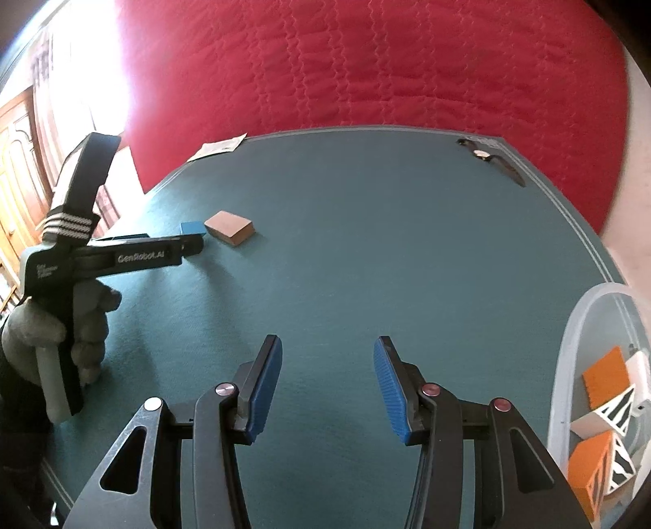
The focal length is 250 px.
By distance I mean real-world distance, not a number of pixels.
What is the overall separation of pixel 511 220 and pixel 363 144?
286 millimetres

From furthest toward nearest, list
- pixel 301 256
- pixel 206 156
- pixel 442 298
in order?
pixel 206 156
pixel 301 256
pixel 442 298

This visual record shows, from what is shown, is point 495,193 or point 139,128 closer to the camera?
point 495,193

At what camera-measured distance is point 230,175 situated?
1.236 feet

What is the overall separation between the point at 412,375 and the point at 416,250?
0.133 metres

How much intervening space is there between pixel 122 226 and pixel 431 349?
487mm

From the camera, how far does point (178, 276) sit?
0.213 metres

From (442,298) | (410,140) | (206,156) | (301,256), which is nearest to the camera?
(442,298)

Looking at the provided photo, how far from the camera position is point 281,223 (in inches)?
9.78

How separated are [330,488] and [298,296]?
4.99 inches

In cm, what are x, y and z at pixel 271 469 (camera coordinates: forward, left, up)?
(9.8, 2.8, -10.0)

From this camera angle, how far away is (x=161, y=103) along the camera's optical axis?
530mm

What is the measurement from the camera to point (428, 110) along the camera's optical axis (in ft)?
1.456

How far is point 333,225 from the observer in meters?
0.234

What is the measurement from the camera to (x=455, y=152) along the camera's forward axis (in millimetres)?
350

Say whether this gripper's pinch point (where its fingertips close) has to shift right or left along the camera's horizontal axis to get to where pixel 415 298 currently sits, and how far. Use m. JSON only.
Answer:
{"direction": "right", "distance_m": 0.060}

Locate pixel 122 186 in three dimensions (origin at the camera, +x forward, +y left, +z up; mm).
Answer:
(1343, 1532, 671)

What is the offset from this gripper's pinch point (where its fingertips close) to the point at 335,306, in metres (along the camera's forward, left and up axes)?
(0.039, -0.006, 0.016)

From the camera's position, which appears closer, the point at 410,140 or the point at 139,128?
the point at 410,140

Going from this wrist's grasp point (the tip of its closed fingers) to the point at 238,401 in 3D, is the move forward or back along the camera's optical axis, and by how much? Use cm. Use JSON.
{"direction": "back", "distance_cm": 5.8}

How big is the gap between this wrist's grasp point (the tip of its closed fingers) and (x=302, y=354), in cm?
2.5

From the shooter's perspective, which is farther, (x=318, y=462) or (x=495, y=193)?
(x=495, y=193)

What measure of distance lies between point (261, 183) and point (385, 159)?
18.7 cm

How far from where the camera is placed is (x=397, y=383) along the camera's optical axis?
0.261 feet

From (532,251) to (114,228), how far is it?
2.005 ft

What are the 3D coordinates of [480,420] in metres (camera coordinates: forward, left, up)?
(0.061, -0.051, -0.048)

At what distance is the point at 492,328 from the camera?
137mm
